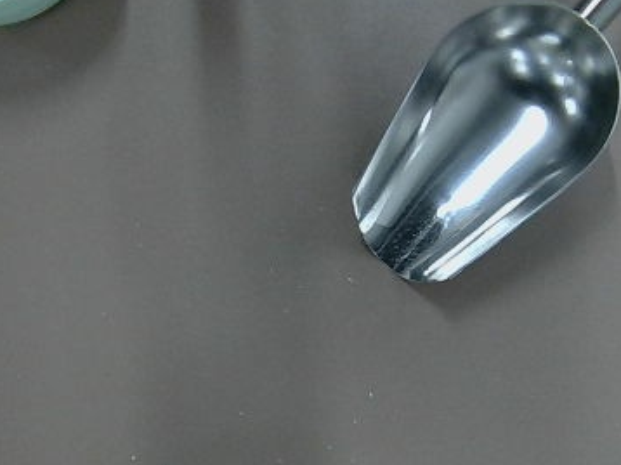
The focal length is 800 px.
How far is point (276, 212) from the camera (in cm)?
45.0
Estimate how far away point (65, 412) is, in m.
0.455
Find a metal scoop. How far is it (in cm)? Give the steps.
Position in the image: (509, 113)
Opposite edges: (466, 21), (598, 153)
Size in pixels = sqrt((598 - 466)^2 + (153 - 21)^2) = 187 px
True size ≈ 9.4 cm
Depth = focal length * true size / size in pixels = 800 * 9.4 / 187 = 40.2 cm
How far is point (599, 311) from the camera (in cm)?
41.6
